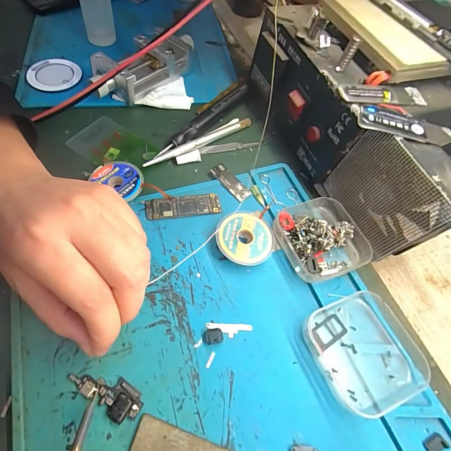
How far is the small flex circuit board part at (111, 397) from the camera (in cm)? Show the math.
Edge pixels: (70, 374), (124, 420)
Real size ≈ 4.3 cm
Size in pixels = √((124 - 70)² + (420 - 374)²) = 71 px
Focal length ≈ 290 px
Depth = focal length · real size / size in pixels = 290 · 4.3 / 71 = 17.6 cm
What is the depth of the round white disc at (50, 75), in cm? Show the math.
Edge pixels: (25, 75), (82, 75)
Real size ≈ 6.4 cm
Size in pixels = 82 - 25 = 57 px
Depth = focal length · real size / size in pixels = 290 · 6.4 / 57 = 32.6 cm
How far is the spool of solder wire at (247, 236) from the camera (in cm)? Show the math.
Edge pixels: (215, 239), (273, 239)
Real size ≈ 4.6 cm
Size in pixels = 273 - 215 = 58 px
Depth = focal length · real size / size in pixels = 290 · 4.6 / 58 = 23.0 cm
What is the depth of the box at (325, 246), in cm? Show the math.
Edge pixels: (299, 203), (342, 275)
Real size ≈ 6.8 cm
Size in pixels = √((342 - 299)² + (275 - 203)²) = 84 px
Depth = focal length · real size / size in pixels = 290 · 6.8 / 84 = 23.5 cm
